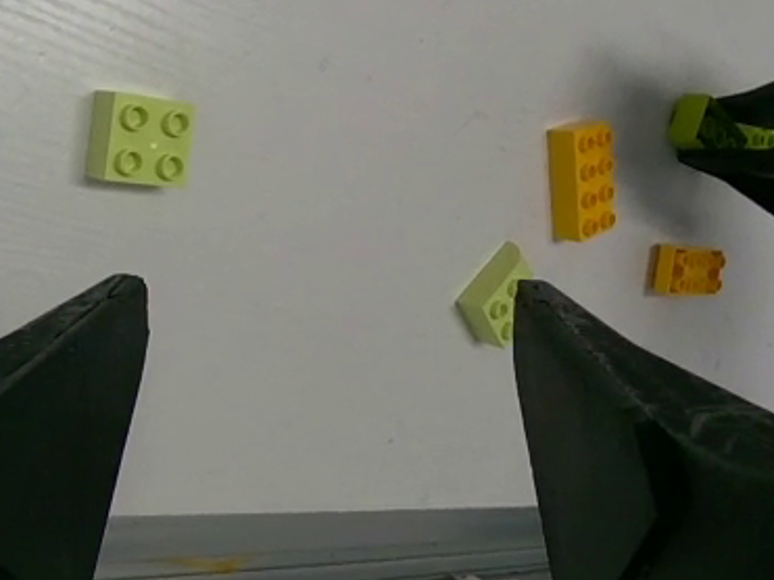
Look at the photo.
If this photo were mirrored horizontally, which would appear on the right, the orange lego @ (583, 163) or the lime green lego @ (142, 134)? the lime green lego
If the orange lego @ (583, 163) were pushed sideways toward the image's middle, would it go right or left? left
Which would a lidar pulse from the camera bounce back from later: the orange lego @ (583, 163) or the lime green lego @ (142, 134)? the orange lego
